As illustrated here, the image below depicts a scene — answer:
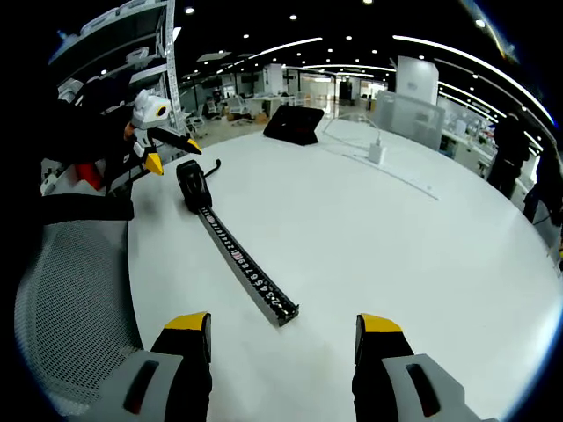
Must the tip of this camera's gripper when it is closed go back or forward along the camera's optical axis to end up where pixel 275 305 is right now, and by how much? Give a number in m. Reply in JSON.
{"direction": "forward", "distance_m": 0.051}

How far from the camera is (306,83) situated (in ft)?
14.41

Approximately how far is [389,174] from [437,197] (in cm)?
14.0

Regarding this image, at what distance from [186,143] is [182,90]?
227.27 inches

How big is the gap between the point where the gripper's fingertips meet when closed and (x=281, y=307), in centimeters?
5.4

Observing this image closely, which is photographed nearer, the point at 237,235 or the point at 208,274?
the point at 208,274

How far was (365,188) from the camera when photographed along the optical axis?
1.157 ft

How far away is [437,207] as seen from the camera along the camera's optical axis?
0.30 m

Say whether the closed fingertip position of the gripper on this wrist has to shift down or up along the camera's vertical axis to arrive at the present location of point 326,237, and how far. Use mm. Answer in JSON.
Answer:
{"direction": "up", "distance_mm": 42}

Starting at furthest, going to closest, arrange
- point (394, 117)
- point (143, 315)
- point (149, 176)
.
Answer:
1. point (394, 117)
2. point (149, 176)
3. point (143, 315)

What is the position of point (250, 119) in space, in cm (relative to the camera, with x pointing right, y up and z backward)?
(-75.9, 238.7, -373.9)

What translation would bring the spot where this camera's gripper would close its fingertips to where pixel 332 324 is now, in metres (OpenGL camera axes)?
(0.046, -0.042, -0.041)

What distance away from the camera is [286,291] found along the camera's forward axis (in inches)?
7.85

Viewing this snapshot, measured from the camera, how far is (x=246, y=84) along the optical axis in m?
4.61

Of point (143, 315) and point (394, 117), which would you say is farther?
point (394, 117)

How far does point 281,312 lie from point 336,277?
0.260 feet

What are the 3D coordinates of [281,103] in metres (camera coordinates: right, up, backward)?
(-0.056, 2.758, -3.639)

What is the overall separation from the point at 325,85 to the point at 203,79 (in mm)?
3673

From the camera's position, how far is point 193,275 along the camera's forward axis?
0.22 meters

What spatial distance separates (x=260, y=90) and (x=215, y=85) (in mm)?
1445

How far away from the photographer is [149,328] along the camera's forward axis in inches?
6.12

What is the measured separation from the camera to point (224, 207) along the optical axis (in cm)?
32.5

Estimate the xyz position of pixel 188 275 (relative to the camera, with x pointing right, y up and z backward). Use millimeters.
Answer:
(-126, -69, -218)

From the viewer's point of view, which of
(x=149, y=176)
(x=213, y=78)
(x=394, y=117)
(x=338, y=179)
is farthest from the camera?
(x=213, y=78)

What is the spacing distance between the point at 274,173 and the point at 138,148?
0.31 meters

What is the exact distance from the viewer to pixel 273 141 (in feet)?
1.97

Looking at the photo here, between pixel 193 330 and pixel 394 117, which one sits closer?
pixel 193 330
